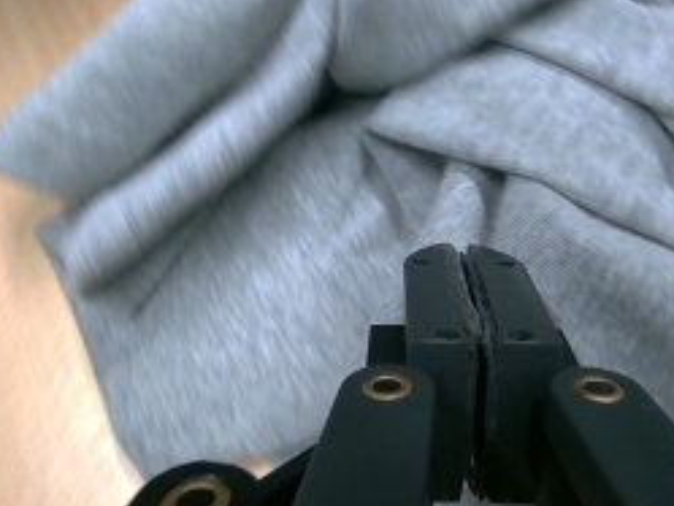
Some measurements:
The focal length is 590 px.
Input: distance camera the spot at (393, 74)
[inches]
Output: roughly 6.4 inches
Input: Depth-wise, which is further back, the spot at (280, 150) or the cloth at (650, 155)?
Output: the spot at (280, 150)
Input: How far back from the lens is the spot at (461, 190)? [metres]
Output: roughly 0.145 metres
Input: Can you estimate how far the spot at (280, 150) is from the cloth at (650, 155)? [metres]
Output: roughly 0.099 metres
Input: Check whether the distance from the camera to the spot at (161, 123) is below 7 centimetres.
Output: no
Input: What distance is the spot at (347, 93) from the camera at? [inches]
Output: roughly 6.8 inches
